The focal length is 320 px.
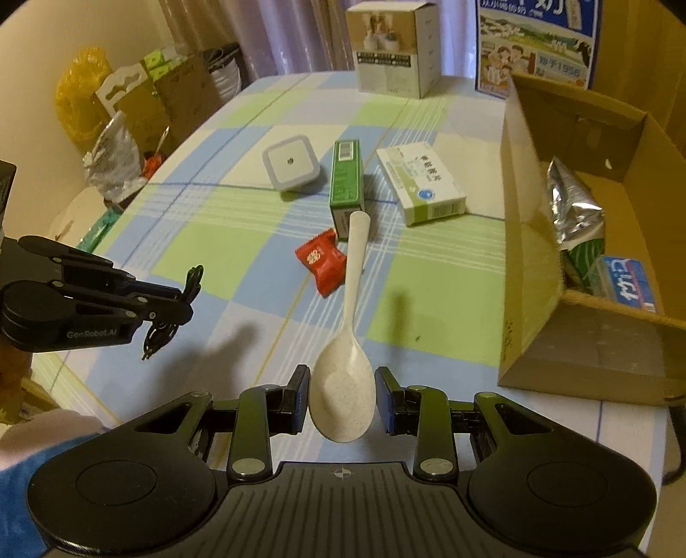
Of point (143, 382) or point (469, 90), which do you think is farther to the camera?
point (469, 90)

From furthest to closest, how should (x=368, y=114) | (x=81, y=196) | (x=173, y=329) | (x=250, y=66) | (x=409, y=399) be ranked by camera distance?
(x=250, y=66), (x=81, y=196), (x=368, y=114), (x=173, y=329), (x=409, y=399)

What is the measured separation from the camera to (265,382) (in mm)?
267

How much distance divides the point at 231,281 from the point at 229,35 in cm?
173.2

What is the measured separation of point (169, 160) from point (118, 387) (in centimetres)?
46.5

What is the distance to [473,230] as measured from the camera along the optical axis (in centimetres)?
32.3

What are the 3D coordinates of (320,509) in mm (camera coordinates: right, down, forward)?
(-4, 37, 47)

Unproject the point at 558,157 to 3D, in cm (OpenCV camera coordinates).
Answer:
(30.3, -19.7, 34.4)

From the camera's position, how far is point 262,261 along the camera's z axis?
13.60 inches

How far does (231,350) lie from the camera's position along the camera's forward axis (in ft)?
0.949

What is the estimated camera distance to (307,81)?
63.1 cm

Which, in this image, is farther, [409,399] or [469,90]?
[469,90]

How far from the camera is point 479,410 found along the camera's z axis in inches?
3.22

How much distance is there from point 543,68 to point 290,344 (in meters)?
0.595

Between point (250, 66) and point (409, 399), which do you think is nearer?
point (409, 399)

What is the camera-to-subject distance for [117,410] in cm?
26.8

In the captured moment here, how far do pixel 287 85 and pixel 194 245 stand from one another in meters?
0.510

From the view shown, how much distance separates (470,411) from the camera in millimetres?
86

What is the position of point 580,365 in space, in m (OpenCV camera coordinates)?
(0.157, 0.044, 0.165)

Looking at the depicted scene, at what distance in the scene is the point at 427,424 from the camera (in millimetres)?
76

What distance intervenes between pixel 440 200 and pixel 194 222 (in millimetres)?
326

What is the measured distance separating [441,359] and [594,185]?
35.1 cm

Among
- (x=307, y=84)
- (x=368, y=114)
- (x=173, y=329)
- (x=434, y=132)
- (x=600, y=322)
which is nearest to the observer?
(x=600, y=322)
